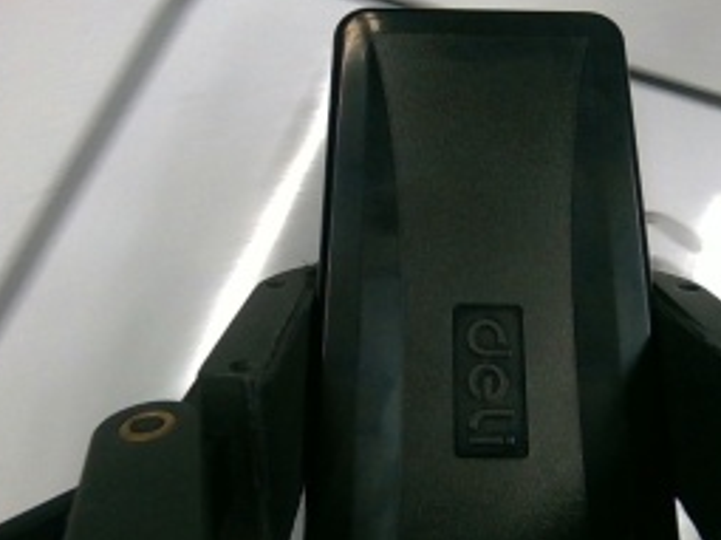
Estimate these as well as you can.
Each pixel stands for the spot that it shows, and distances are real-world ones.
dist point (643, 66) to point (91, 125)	12.4 cm
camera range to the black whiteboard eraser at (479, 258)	8.0 cm
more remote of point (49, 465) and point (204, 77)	point (204, 77)
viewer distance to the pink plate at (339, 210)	no pink plate visible
